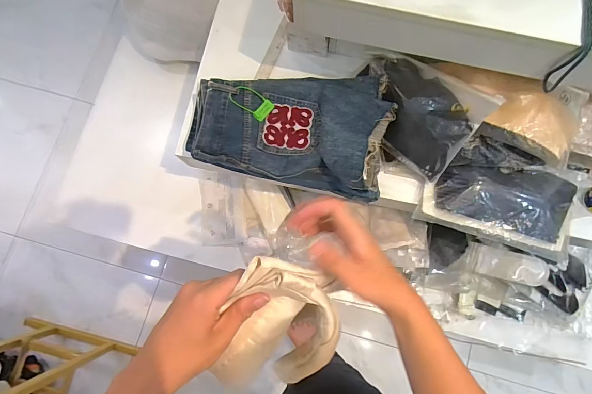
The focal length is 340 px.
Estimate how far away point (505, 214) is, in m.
0.717
